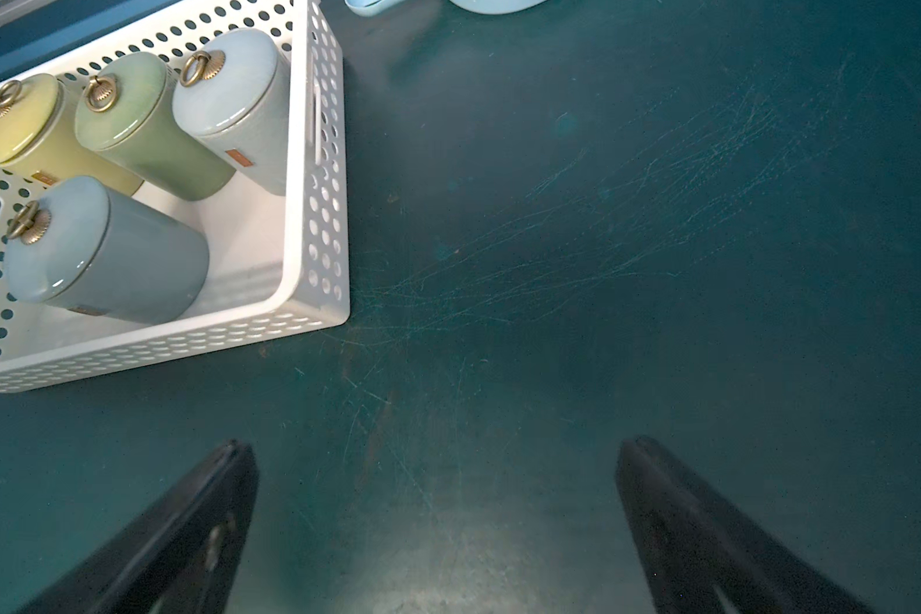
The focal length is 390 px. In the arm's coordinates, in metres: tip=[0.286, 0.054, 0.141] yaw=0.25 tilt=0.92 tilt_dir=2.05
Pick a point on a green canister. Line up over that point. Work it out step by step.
Green canister: at (127, 128)
Where the gripper would land: (510, 457)
Offset right in the picture ≈ -0.241 m
Offset up in the picture ≈ 0.193 m
Picture right, in the arm's axes = (cos(yaw), sin(yaw)) = (cos(0.25), sin(0.25)) = (0.969, 0.247)
Picture up, in the arm's axes = (-sin(yaw), cos(yaw)) = (-0.247, 0.969)
Move = offset right · picture right + offset up · picture up = -0.241 · (0.969, 0.247) + 0.193 · (-0.247, 0.969) = (-0.281, 0.127) m
Goal = tip + move = (0.286, 0.054) + (-0.281, 0.127) = (0.005, 0.181) m
Distance to move = √((-0.281)² + 0.127²) = 0.308 m
Already lined up (within 0.02 m)? 0.308 ≥ 0.02, so no
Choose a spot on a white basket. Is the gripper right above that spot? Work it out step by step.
White basket: at (290, 242)
Where the gripper would land: (510, 457)
Offset right in the picture ≈ -0.098 m
Offset up in the picture ≈ 0.096 m
Picture right, in the arm's axes = (cos(yaw), sin(yaw)) = (cos(0.25), sin(0.25)) = (0.969, 0.247)
Picture up, in the arm's axes = (-sin(yaw), cos(yaw)) = (-0.247, 0.969)
Move = offset right · picture right + offset up · picture up = -0.098 · (0.969, 0.247) + 0.096 · (-0.247, 0.969) = (-0.119, 0.069) m
Goal = tip + move = (0.286, 0.054) + (-0.119, 0.069) = (0.167, 0.123) m
Distance to move = √((-0.119)² + 0.069²) = 0.138 m
Lined up (within 0.02 m)? 0.138 ≥ 0.02, so no
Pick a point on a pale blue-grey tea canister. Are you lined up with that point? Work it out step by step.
Pale blue-grey tea canister: at (100, 256)
Where the gripper would land: (510, 457)
Offset right in the picture ≈ -0.240 m
Offset up in the picture ≈ 0.105 m
Picture right, in the arm's axes = (cos(yaw), sin(yaw)) = (cos(0.25), sin(0.25)) = (0.969, 0.247)
Picture up, in the arm's axes = (-sin(yaw), cos(yaw)) = (-0.247, 0.969)
Move = offset right · picture right + offset up · picture up = -0.240 · (0.969, 0.247) + 0.105 · (-0.247, 0.969) = (-0.258, 0.042) m
Goal = tip + move = (0.286, 0.054) + (-0.258, 0.042) = (0.028, 0.096) m
Distance to move = √((-0.258)² + 0.042²) = 0.261 m
Lined up (within 0.02 m)? 0.261 ≥ 0.02, so no
